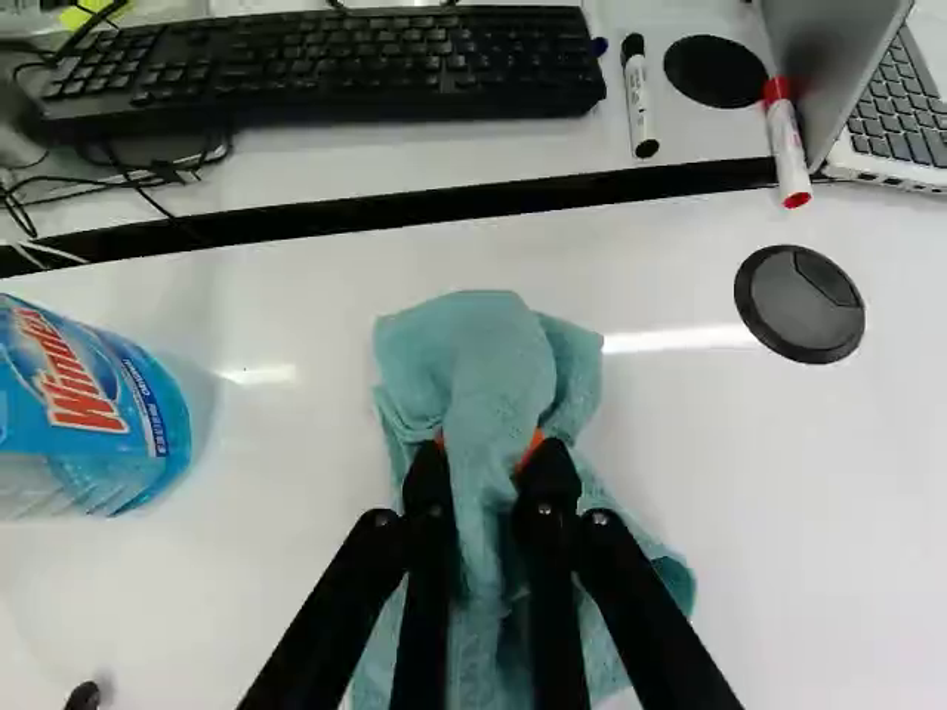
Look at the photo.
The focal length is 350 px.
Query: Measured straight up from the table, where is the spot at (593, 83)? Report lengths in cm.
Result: 3 centimetres
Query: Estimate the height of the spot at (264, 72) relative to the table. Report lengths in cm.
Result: 3 centimetres
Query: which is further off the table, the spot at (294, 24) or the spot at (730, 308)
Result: the spot at (294, 24)
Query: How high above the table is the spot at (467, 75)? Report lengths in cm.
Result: 3 centimetres
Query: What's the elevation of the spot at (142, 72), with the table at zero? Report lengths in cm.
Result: 3 centimetres
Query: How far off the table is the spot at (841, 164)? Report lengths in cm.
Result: 2 centimetres
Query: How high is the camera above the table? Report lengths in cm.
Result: 22 centimetres
